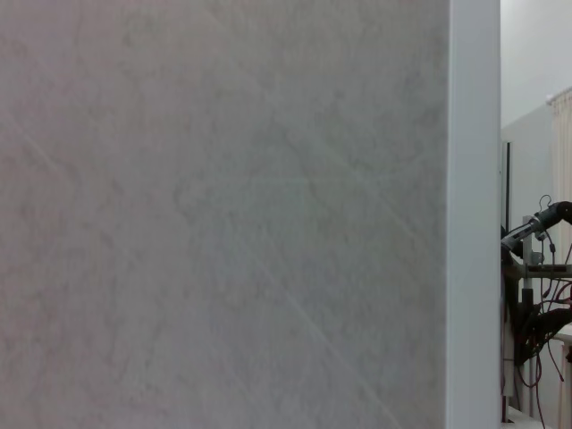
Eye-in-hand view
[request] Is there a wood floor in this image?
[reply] no
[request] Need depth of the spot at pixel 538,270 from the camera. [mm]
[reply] 2025
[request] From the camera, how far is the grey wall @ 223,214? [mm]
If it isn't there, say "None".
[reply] 638
